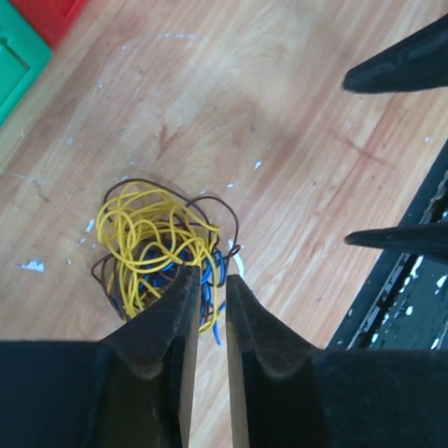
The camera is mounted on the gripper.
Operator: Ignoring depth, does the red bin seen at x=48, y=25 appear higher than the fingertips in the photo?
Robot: Yes.
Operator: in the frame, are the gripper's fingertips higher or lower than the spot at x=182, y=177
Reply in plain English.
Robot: In the frame, the gripper's fingertips appear lower than the spot at x=182, y=177.
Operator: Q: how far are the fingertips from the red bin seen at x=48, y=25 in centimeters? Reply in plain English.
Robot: Measured from the fingertips, the red bin seen at x=48, y=25 is 16 cm away.
